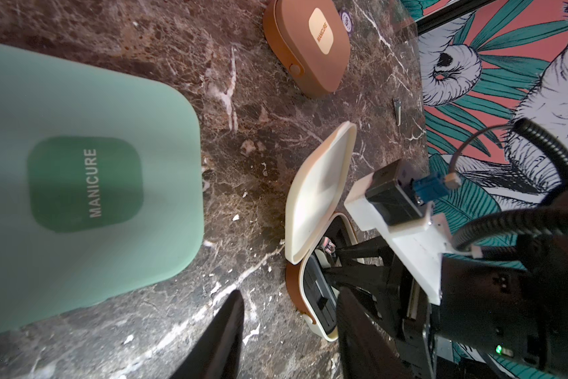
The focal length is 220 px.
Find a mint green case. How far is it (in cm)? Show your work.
Pixel: (78, 187)
Edges: (89, 66), (89, 305)
Span in pixels = 305 − 66 = 239 px
True span ≈ 10.5 cm
Depth = focal length × true span ÷ span in pixels = 220 × 10.5 ÷ 239 = 9.7 cm
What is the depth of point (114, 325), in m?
0.128
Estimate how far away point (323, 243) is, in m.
0.240
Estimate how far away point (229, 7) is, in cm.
19.9
